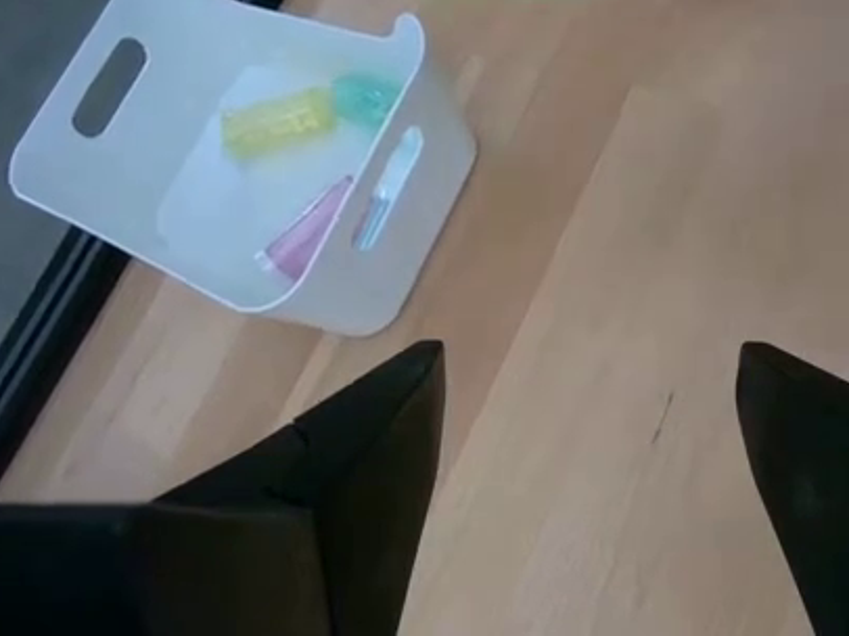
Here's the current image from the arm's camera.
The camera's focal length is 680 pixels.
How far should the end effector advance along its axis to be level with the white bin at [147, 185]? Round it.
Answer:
About 26 centimetres.
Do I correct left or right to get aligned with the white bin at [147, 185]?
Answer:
Easy: left.
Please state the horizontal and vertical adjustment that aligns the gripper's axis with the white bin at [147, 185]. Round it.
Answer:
Move the gripper 22 centimetres left and 3 centimetres down.
